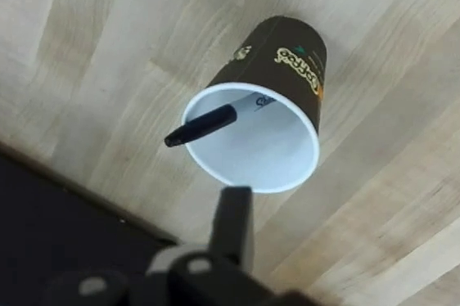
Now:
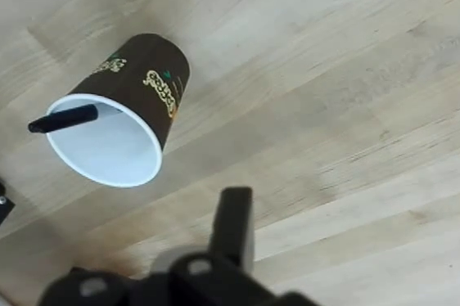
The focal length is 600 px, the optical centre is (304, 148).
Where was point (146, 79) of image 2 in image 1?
[278, 57]
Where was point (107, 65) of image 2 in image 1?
[233, 56]
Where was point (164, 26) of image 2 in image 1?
[284, 3]
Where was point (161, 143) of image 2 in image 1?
[313, 124]
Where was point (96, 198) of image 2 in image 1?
[269, 232]
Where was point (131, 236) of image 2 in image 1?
[316, 266]
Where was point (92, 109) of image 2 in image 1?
[230, 109]
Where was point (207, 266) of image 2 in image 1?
on the gripper
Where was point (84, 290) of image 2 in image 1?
on the gripper
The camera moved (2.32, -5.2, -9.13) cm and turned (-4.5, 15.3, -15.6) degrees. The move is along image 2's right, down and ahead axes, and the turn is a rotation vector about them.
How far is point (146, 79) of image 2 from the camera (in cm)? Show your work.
Same point in image 1: (278, 57)
Lens distortion: small
Corrected for the turn = (278, 57) rotated by (4.5, -15.3, 15.6) degrees = (146, -23)
Disparity in y = -23 − 79 = -102 px
Pixels from centre = -23 − 148 = -171 px
Depth = (focal length × move down − pixels from centre × move ahead) ÷ disparity = (600 × (-5.2) − (-171) × (-9.13)) ÷ (-102) = (-3120 − 1561.23) ÷ (-102) = -4681.23 ÷ (-102) = 45.9 cm
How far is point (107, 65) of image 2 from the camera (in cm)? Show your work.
Same point in image 1: (233, 56)
Lens distortion: small
Corrected for the turn = (233, 56) rotated by (4.5, -15.3, 15.6) degrees = (98, -40)
Disparity in y = -40 − 65 = -105 px
Pixels from centre = -40 − 148 = -188 px
Depth = (focal length × move down − pixels from centre × move ahead) ÷ disparity = (600 × (-5.2) − (-188) × (-9.13)) ÷ (-105) = (-3120 − 1716.44) ÷ (-105) = -4836.44 ÷ (-105) = 46.1 cm
